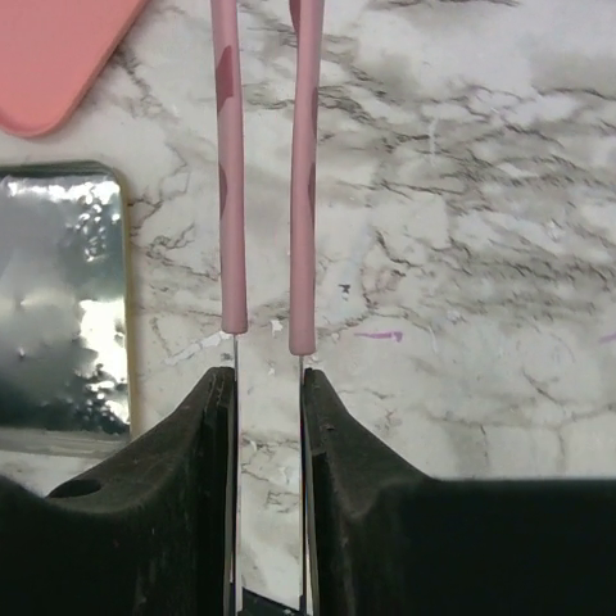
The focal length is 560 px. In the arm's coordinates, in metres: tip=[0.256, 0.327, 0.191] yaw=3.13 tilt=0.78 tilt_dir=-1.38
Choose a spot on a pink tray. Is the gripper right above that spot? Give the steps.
Pink tray: at (21, 51)
Going straight down, the gripper lands at: (344, 308)
Offset right in the picture ≈ -0.191 m
Offset up in the picture ≈ 0.154 m
Picture right, in the arm's axes = (cos(yaw), sin(yaw)) = (cos(3.13), sin(3.13)) = (-1.000, 0.012)
Picture up, in the arm's axes = (-sin(yaw), cos(yaw)) = (-0.012, -1.000)
Move = offset right × picture right + offset up × picture up = -0.191 × (-1.000, 0.012) + 0.154 × (-0.012, -1.000) = (0.189, -0.156) m
New position = tip + move = (0.256, 0.327) + (0.189, -0.156) = (0.445, 0.171) m
Length of the move = √(0.189² + (-0.156)²) = 0.245 m
Lined up (within 0.02 m)? 0.245 ≥ 0.02, so no
